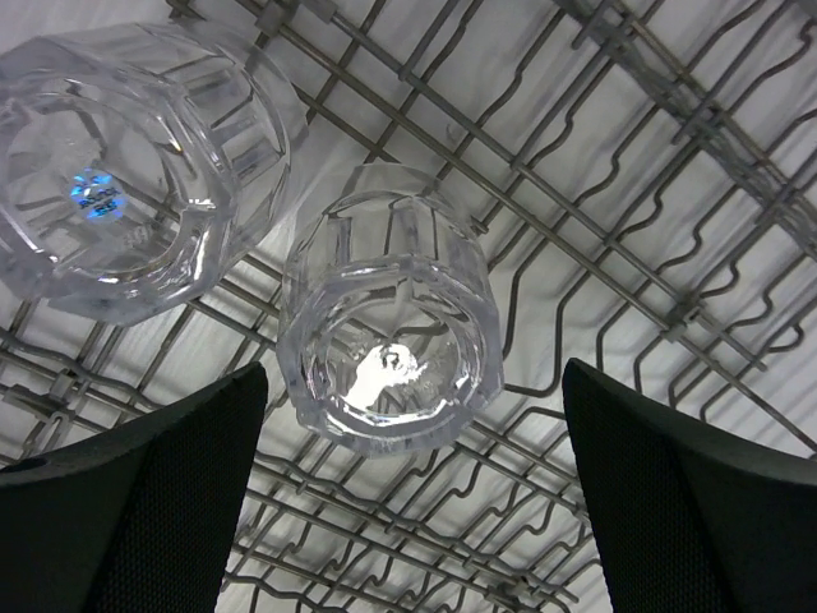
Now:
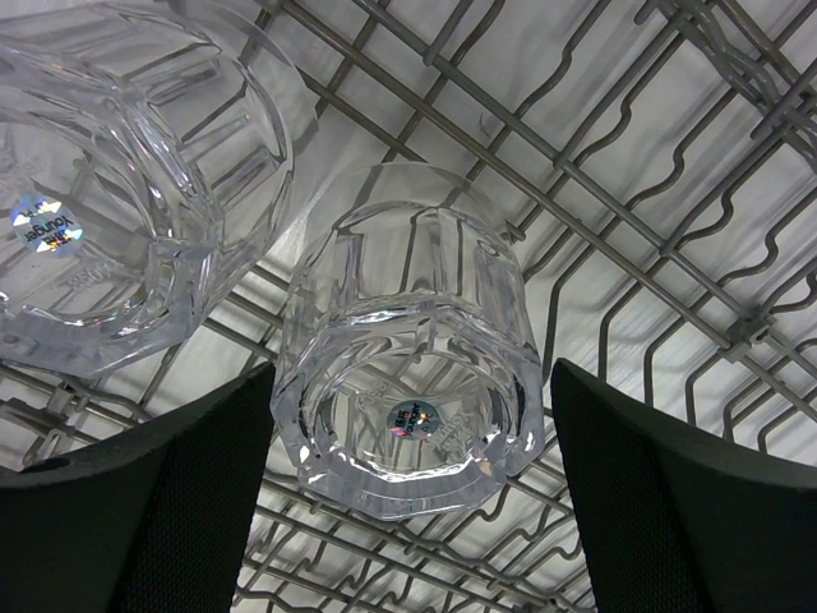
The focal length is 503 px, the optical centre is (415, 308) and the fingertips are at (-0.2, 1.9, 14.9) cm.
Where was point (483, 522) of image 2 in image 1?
[457, 500]
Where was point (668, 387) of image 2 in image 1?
[619, 368]
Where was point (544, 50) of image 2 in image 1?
[500, 70]
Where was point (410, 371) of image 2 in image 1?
[391, 325]
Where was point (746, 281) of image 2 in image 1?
[680, 270]
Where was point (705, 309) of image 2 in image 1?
[646, 295]
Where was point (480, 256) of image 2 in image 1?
[451, 236]
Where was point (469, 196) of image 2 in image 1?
[438, 194]
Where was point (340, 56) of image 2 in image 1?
[327, 73]
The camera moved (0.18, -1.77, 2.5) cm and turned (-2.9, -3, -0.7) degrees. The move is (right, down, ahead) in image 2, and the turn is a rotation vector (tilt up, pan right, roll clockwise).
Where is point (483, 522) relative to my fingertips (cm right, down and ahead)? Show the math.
In image 1: (457, 500)
Lens distortion: small
Corrected for the turn = (457, 500) rotated by (2.9, 3, 0.7) degrees = (481, 473)
Shift in y = 473 − 522 = -49 px
Pixels from centre = 473 − 308 = 165 px
Depth = (focal length × move down − pixels from centre × move ahead) ÷ shift = (503 × (-1.77) − 165 × 2.5) ÷ (-49) = (-890.31 − 412.5) ÷ (-49) = -1302.81 ÷ (-49) = 26.6 cm
Right of the camera = (x − centre x) × depth ÷ focal length = (483 − 415) × 26.6 ÷ 503 = 3.6 cm
Down from the camera = (y − centre y) × depth ÷ focal length = (522 − 308) × 26.6 ÷ 503 = 11.3 cm
From the fingertips = (right, down, depth) − fingertips = (3.6, 11.3, 26.6) − (-0.2, 1.9, 14.9) = (3.8, 9.4, 11.7) cm
Between the fingers? no
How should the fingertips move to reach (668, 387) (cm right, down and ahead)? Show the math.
In image 1: (619, 368)
Lens distortion: small
Corrected for the turn = (619, 368) rotated by (2.9, 3, 0.7) degrees = (649, 346)
Shift in y = 346 − 387 = -41 px
Pixels from centre = 346 − 308 = 38 px
Depth = (focal length × move down − pixels from centre × move ahead) ÷ shift = (503 × (-1.77) − 38 × 2.5) ÷ (-41) = (-890.31 − 95) ÷ (-41) = -985.31 ÷ (-41) = 24.0 cm
Right of the camera = (x − centre x) × depth ÷ focal length = (668 − 415) × 24.0 ÷ 503 = 12.1 cm
Down from the camera = (y − centre y) × depth ÷ focal length = (387 − 308) × 24.0 ÷ 503 = 3.8 cm
From the fingertips = (right, down, depth) − fingertips = (12.1, 3.8, 24.0) − (-0.2, 1.9, 14.9) = (12.3, 1.9, 9.1) cm
Between the fingers? no
